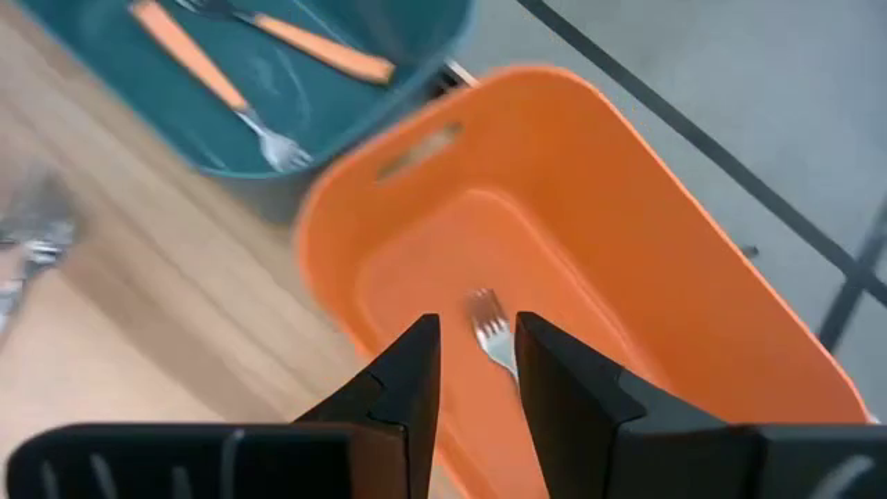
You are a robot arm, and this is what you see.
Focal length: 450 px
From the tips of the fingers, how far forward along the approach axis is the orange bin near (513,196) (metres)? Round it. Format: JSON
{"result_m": 0.24}
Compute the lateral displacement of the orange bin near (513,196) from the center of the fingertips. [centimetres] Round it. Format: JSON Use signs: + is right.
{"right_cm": 5}
